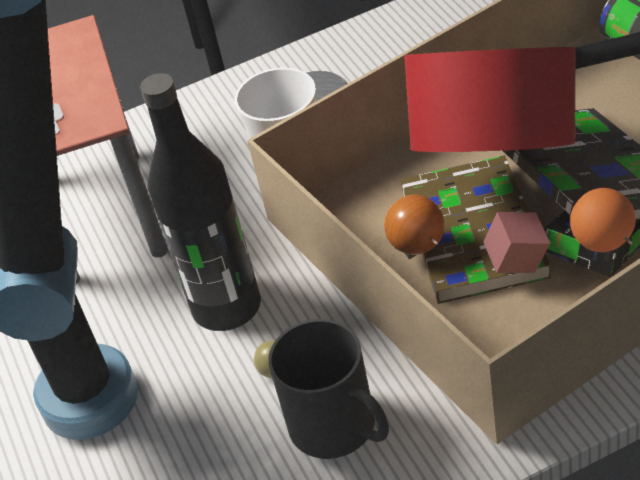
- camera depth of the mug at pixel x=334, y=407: 113 centimeters
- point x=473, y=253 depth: 130 centimeters
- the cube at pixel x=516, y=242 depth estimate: 124 centimeters
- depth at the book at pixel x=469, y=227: 133 centimeters
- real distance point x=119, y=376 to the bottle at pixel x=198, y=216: 19 centimeters
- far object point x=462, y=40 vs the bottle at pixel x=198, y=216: point x=462, y=40
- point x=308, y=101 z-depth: 138 centimeters
